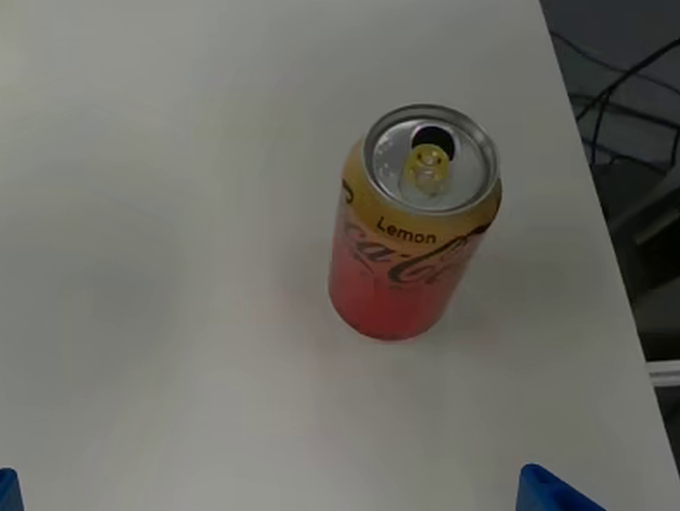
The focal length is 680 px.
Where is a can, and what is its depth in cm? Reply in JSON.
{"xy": [410, 210], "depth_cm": 26.2}
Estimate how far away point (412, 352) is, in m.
0.362
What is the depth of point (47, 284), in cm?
38.3
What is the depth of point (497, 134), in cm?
42.5
